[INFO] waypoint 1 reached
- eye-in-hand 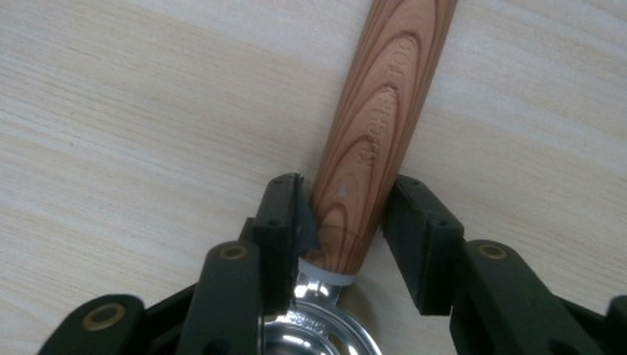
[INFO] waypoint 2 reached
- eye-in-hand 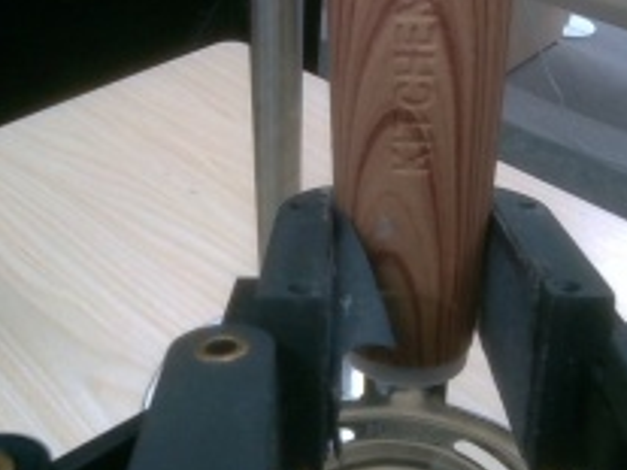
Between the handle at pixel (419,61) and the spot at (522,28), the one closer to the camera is the handle at pixel (419,61).
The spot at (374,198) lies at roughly 9 cm from the camera.
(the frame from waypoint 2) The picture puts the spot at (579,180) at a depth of 186 cm.
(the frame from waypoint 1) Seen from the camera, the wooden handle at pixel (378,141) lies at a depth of 8 cm.
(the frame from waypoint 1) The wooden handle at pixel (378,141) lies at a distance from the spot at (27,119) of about 13 cm.
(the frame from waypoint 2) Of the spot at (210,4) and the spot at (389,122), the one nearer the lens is the spot at (389,122).
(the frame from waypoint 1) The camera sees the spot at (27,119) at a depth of 12 cm.
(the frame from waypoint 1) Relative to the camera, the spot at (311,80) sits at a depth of 11 cm.
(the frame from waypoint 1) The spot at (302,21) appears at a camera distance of 11 cm.
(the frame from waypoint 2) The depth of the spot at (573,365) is 8 cm.
